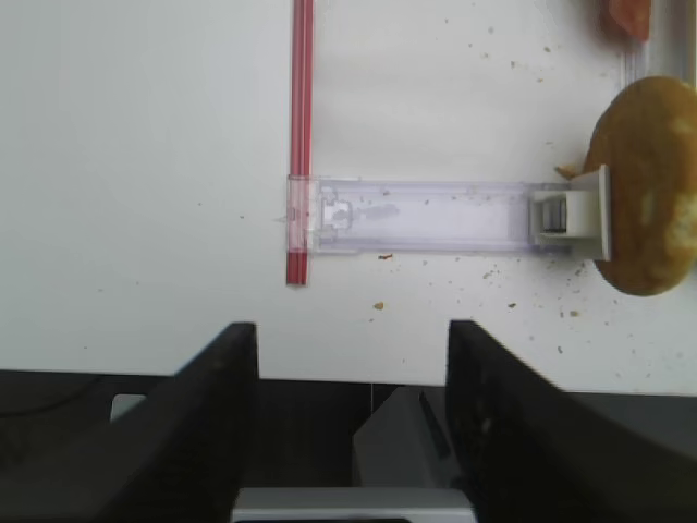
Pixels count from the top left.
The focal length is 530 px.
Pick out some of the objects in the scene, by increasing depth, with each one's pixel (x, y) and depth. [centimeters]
1. brown bread bun: [647, 137]; 19.6 cm
2. red plastic object: [303, 26]; 27.4 cm

